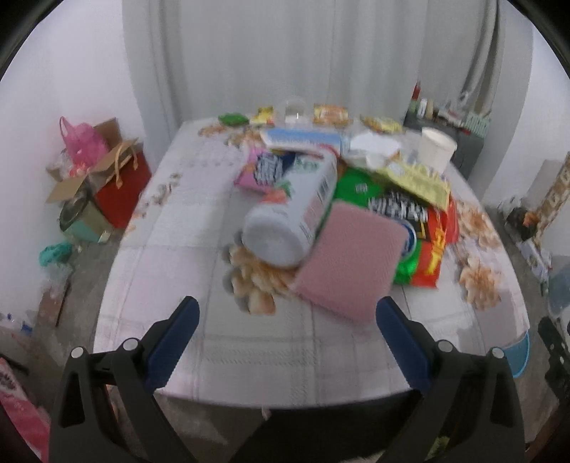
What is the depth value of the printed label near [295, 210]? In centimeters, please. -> Close to 18.5 cm.
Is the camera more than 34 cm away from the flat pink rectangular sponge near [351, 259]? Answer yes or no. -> No.
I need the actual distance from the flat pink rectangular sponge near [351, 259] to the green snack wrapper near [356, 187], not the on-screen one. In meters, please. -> Roughly 0.129 m in a straight line.
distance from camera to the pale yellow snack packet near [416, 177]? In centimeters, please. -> It's 22.6 cm away.
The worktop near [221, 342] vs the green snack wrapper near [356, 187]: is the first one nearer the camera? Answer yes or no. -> Yes.
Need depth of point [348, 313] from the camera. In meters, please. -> It's about 0.177 m away.
